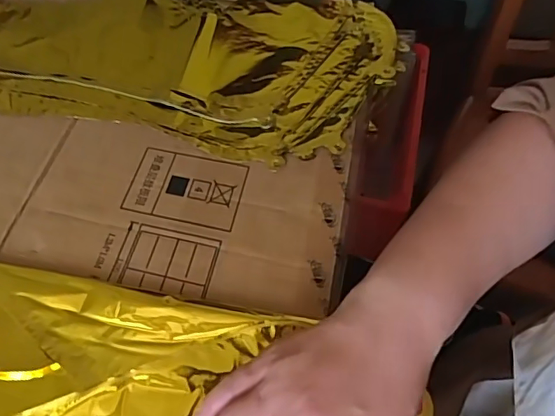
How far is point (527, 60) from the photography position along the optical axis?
1006 mm

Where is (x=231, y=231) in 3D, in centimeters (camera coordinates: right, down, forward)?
(-3.6, 1.8, 39.0)

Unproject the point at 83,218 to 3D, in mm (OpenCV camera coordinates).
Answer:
(-154, 8, 388)

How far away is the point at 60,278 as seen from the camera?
1.150 ft

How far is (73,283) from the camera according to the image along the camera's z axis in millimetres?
349

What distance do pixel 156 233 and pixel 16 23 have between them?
33.1 centimetres

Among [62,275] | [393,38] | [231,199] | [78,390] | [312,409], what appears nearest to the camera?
[312,409]

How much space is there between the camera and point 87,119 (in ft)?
1.451

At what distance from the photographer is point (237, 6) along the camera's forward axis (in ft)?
1.805

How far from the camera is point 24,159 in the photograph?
415mm

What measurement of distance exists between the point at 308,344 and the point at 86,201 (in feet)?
0.705

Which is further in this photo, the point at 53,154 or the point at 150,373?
the point at 53,154

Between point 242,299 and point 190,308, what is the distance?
3.7cm

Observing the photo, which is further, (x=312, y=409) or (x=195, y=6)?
(x=195, y=6)

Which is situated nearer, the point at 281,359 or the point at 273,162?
the point at 281,359

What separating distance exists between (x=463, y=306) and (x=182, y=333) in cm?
17.4

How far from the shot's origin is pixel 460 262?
32.7 centimetres

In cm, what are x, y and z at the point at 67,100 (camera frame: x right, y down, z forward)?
(-19.7, -10.0, 45.4)

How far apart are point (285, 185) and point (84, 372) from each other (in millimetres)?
203

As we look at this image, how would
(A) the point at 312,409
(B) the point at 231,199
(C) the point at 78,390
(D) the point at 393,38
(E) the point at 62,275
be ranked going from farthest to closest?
(D) the point at 393,38
(B) the point at 231,199
(E) the point at 62,275
(C) the point at 78,390
(A) the point at 312,409

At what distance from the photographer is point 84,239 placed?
376 mm

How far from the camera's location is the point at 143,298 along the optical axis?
1.149ft

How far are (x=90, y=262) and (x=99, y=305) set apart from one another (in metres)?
0.039
